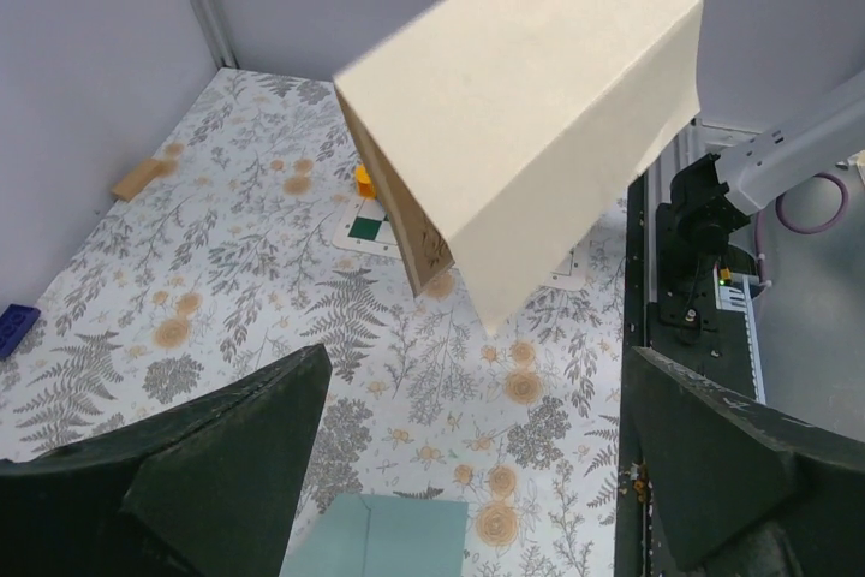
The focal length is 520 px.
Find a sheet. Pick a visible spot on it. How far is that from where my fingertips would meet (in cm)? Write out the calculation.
Where the fingertips would meet: pixel (473, 359), depth ≈ 14.9 cm
Sheet: pixel (207, 281), depth ≈ 64.0 cm
Forward = object depth - fingertip depth = 64.0 - 14.9 = 49.1 cm
Right of the fingertips ≈ -33.9 cm
Down from the fingertips ≈ -3.4 cm
Total distance = √(forward² + right² + down²) = √(49.1² + (-33.9)² + (-3.4)²) = 59.8 cm
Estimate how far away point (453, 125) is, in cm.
19.1
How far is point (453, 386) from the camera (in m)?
0.575
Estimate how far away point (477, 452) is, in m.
0.535
